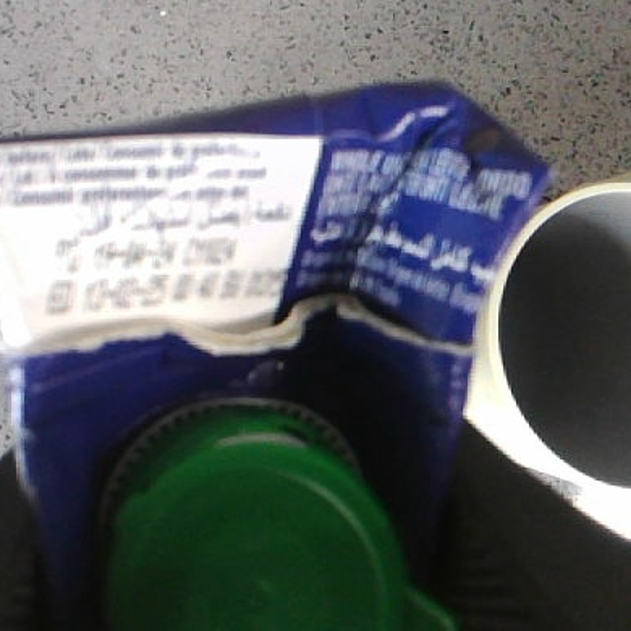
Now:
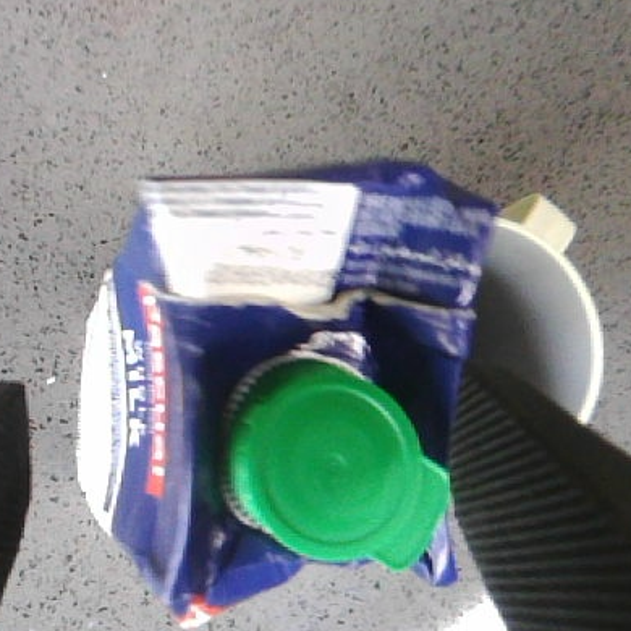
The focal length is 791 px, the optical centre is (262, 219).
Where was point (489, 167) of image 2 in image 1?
[604, 115]
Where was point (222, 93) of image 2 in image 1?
[297, 31]
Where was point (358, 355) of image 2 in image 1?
moved
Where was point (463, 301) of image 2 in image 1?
moved
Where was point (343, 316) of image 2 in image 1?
moved
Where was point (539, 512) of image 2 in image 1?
on the gripper
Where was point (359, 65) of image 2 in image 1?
out of view
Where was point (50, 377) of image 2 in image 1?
hidden
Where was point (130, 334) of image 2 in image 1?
moved
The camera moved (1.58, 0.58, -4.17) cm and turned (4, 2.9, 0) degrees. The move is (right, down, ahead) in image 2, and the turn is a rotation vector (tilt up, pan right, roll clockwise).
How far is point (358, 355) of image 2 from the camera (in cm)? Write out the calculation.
Match in image 1: it moved, so can't triangulate
Depth ≈ 15.0 cm
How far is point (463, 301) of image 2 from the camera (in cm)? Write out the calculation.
Match in image 1: it moved, so can't triangulate
Depth ≈ 15.3 cm
